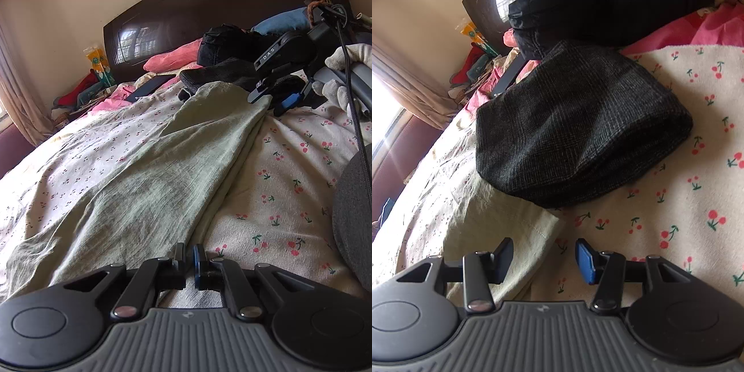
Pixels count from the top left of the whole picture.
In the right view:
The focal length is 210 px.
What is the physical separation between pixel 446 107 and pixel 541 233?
7.013 feet

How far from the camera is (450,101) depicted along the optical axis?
1838mm

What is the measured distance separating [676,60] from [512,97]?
206 millimetres

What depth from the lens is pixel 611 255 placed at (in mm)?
90

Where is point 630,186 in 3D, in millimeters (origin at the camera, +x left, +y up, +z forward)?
(-65, 0, 185)

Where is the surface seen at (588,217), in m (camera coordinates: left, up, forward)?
(-0.027, -0.028, 0.188)

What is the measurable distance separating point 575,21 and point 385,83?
2179 mm

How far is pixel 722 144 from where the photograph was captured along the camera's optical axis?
4.92 inches

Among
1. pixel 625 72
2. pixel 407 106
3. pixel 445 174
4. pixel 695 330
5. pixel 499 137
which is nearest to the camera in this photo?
pixel 695 330

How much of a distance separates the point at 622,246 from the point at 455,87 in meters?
2.12

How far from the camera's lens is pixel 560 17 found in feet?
0.78

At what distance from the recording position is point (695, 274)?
10.0 cm

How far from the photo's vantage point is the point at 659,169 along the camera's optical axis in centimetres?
16.8

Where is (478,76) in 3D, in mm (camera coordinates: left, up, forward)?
(601, 861, 1414)

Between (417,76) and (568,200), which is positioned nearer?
(568,200)

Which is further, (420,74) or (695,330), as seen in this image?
(420,74)

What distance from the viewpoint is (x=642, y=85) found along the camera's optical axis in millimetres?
168

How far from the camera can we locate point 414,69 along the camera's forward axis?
1.57 meters

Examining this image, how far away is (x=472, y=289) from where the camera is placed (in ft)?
0.20

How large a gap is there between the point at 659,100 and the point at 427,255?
1.334ft

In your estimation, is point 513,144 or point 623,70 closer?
point 623,70

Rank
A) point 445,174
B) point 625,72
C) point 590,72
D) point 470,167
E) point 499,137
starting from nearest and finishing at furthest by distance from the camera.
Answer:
point 625,72, point 590,72, point 499,137, point 470,167, point 445,174

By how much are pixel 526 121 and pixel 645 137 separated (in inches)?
5.38
